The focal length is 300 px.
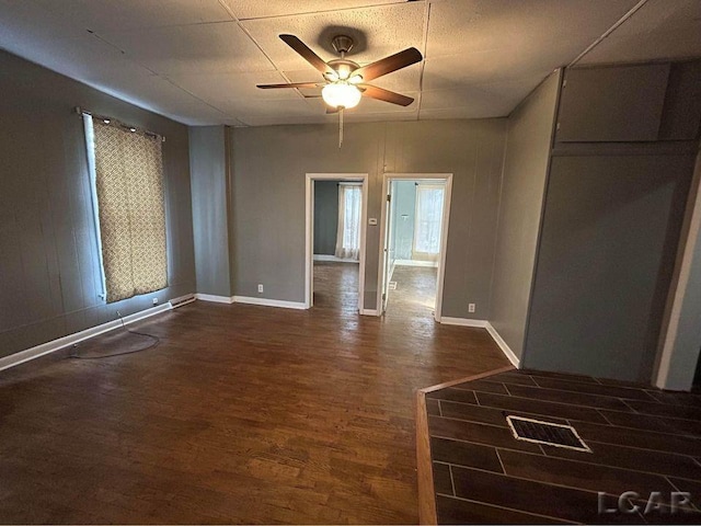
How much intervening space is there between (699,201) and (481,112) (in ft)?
6.98

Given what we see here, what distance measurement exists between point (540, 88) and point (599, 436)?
2.87 m

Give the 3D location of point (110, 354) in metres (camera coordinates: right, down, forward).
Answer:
(-2.39, 0.91, 2.98)

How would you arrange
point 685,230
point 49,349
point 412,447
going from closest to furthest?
point 412,447 < point 685,230 < point 49,349

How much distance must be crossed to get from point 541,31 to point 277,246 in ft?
12.3

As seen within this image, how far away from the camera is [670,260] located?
2.46m

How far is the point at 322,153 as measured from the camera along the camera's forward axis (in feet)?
13.9

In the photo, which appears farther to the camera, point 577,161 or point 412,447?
point 577,161

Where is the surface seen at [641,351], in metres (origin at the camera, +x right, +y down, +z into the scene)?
(2.51, 0.76, 2.59)

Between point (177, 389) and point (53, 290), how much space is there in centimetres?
176

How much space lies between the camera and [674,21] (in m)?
1.82

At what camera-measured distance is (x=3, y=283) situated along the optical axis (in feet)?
8.41

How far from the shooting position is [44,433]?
6.26ft

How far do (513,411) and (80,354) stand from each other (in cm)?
392

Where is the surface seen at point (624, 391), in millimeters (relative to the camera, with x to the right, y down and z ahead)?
(2276, 1067, 2486)

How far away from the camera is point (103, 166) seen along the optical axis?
3.27 m

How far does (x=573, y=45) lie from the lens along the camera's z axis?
83.0 inches

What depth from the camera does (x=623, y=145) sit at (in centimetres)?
242

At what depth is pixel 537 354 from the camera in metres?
2.81

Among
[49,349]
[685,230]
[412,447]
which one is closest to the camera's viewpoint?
[412,447]

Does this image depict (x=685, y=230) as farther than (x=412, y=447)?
Yes

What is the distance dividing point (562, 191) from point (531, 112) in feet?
3.11

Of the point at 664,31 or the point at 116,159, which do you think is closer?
the point at 664,31
